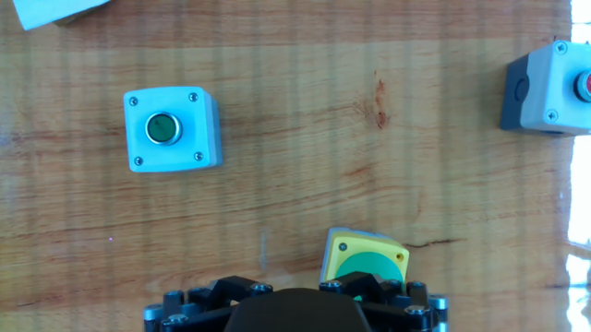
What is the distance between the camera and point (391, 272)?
Around 365 millimetres.
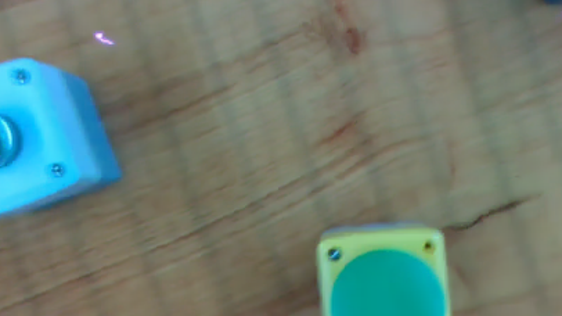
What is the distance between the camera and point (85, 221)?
Around 423 millimetres.
